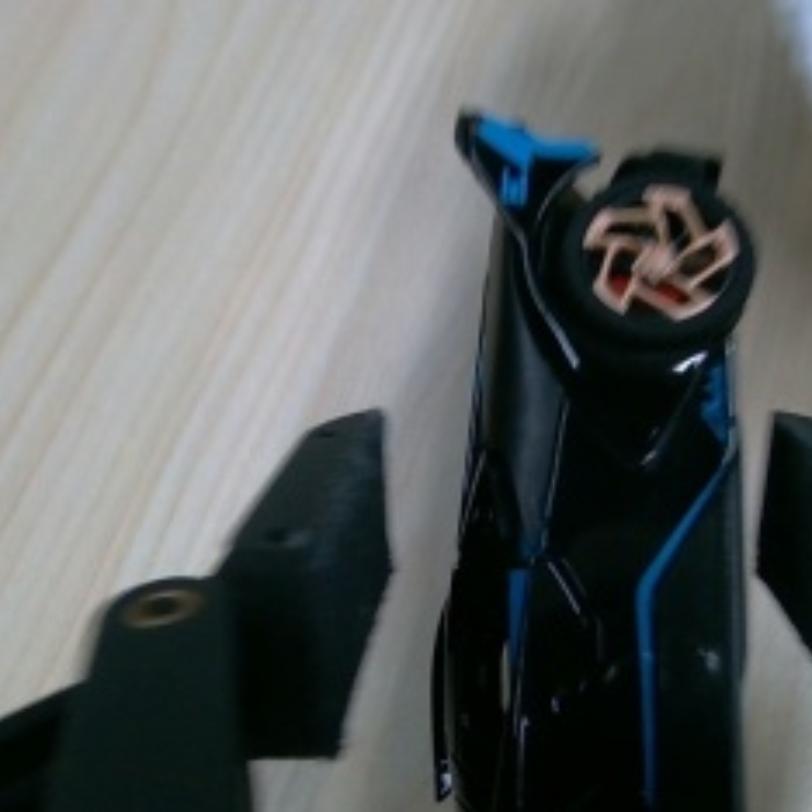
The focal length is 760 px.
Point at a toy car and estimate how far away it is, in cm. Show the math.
Pixel: (588, 647)
Edges: (467, 473), (738, 480)
Apparent span = sqrt((738 - 467)^2 + (480 - 473)^2) = 271 px
Real span: about 2.8 cm
Distance = focal length * real span / apparent span = 760 * 2.8 / 271 = 7.9 cm
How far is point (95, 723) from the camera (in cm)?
5.3
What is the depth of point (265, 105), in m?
0.185
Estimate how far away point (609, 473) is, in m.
0.075
